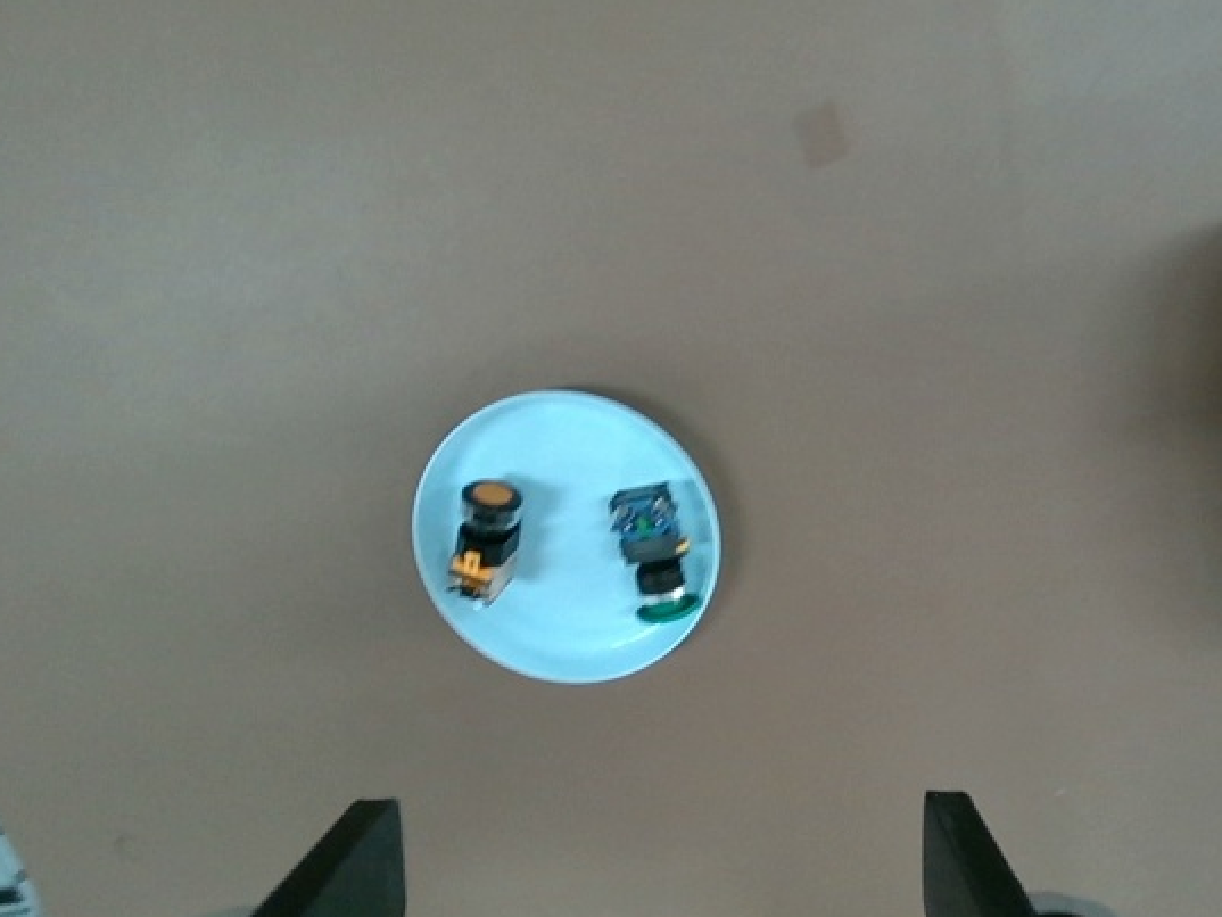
For my lab report, what is the width of the blue plate at (563,622)?
(a) 185 mm (b) 92 mm
=> a
Say the depth of the blue plate at (563,622).
(a) 4792 mm (b) 554 mm (c) 1137 mm (d) 2334 mm
=> b
